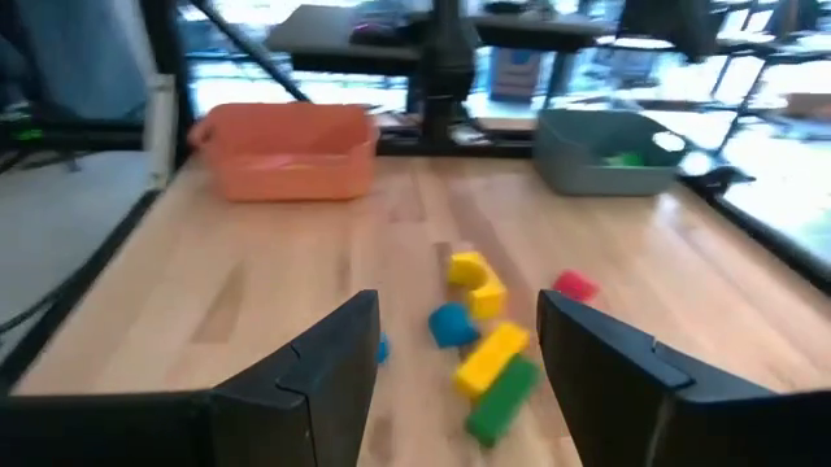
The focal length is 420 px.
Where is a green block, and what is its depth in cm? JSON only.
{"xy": [491, 415], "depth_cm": 28.6}
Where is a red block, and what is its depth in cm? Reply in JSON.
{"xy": [573, 284], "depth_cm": 40.1}
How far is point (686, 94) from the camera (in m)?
3.437
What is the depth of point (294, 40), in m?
0.940
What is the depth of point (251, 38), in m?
0.542
